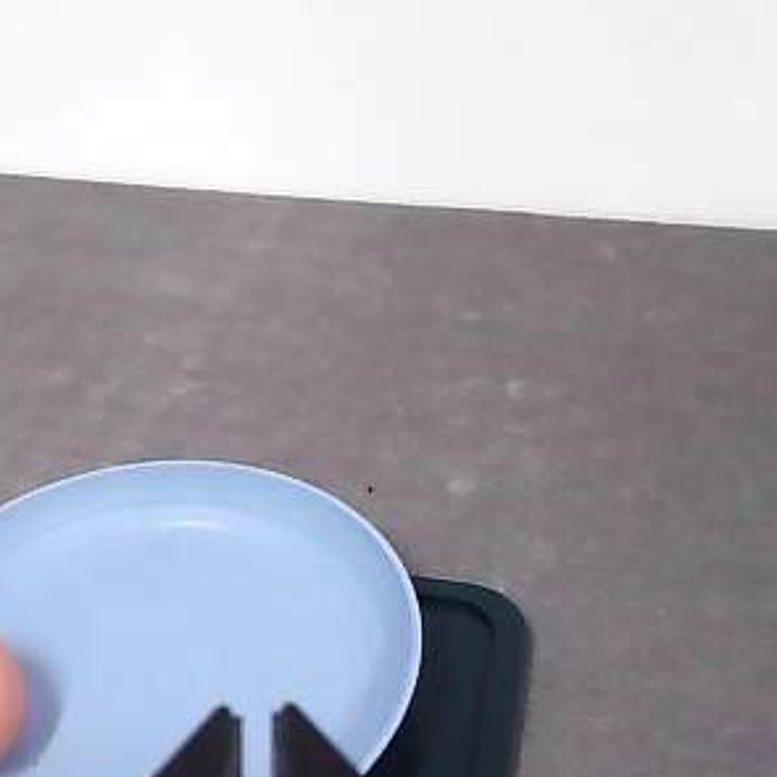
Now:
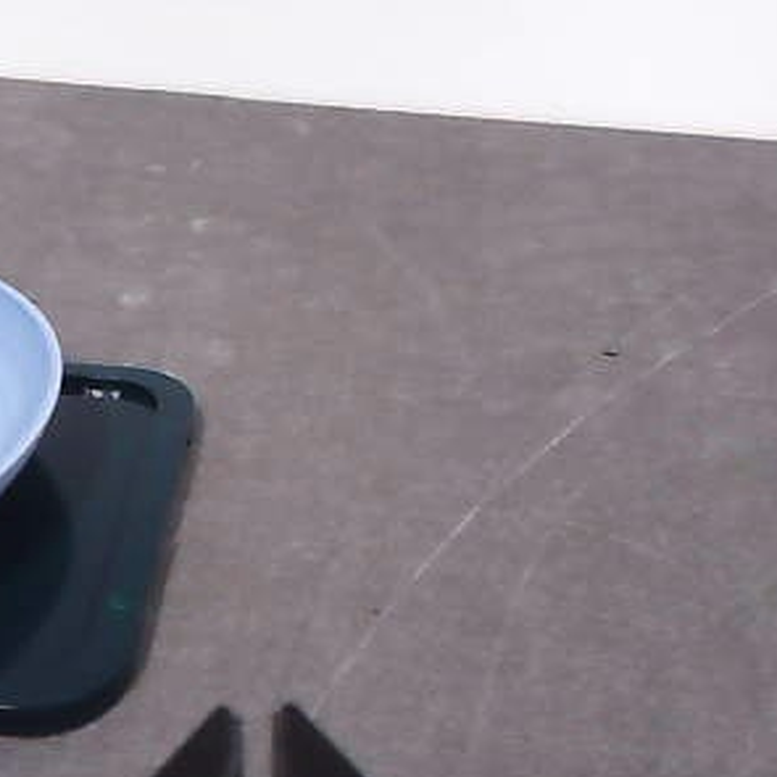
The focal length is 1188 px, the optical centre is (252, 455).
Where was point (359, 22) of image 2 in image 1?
[670, 145]
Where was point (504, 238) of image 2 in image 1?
out of view
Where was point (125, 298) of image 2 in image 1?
[453, 485]
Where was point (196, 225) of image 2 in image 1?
[512, 389]
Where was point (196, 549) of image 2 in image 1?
out of view
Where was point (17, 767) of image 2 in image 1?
out of view
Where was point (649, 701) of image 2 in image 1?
out of view
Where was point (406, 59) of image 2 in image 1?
[717, 178]
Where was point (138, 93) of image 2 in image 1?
[447, 212]
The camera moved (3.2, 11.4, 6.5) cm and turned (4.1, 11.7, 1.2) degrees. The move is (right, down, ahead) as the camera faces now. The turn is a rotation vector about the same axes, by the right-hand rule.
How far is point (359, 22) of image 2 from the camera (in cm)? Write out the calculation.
Same point in image 1: (670, 145)
Lens distortion: small
Without the rotation = (670, 145) rotated by (-4.1, -11.7, -1.2) degrees = (403, 241)
Disparity in y = 241 - 22 = 219 px
Pixels from centre = 241 - 455 = -214 px
Depth = (focal length × move down - pixels from centre × move ahead) / disparity = (1188 × 11.4 - (-214) × 6.5) / 219 = (13543.2 - (-1391)) / 219 = 14934.2 / 219 = 68.2 cm
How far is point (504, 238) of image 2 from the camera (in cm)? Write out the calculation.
Same point in image 1: out of view, so can't triangulate
Depth ≈ 55.0 cm
